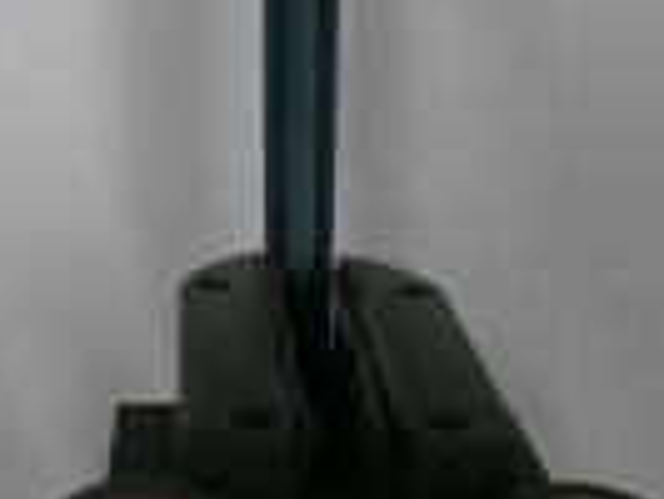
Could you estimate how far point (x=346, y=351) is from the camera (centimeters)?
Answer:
9 centimeters
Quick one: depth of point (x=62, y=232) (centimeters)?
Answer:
13 centimeters
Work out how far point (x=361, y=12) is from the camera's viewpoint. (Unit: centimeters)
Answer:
14 centimeters
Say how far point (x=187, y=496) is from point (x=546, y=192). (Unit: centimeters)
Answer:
8 centimeters
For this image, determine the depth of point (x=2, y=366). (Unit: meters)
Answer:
0.13 meters
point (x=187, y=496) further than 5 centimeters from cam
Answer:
yes
